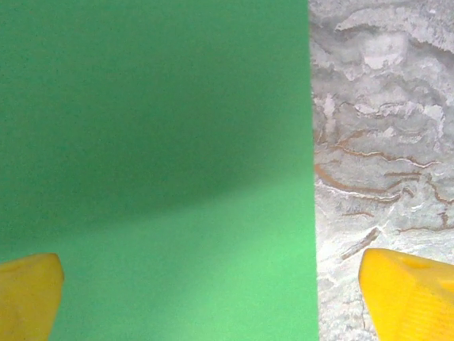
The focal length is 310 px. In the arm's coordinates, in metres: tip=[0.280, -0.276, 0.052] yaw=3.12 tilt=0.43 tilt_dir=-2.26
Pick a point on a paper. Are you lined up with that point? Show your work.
Paper: pixel (129, 119)
Going straight down, the gripper lands at: (184, 226)
Gap right in the picture ≈ -0.021 m
Gap up in the picture ≈ 0.045 m
Picture right, in the arm's axes = (cos(yaw), sin(yaw)) = (cos(3.12), sin(3.12)) = (-1.000, 0.022)
Picture up, in the arm's axes = (-sin(yaw), cos(yaw)) = (-0.022, -1.000)
Move = gap right · picture right + gap up · picture up = -0.021 · (-1.000, 0.022) + 0.045 · (-0.022, -1.000) = (0.020, -0.045) m
Target = tip + move = (0.280, -0.276) + (0.020, -0.045) = (0.300, -0.321) m
Distance to move = √(0.020² + (-0.045)²) = 0.049 m
Lined up (within 0.02 m)? 0.049 ≥ 0.02, so no
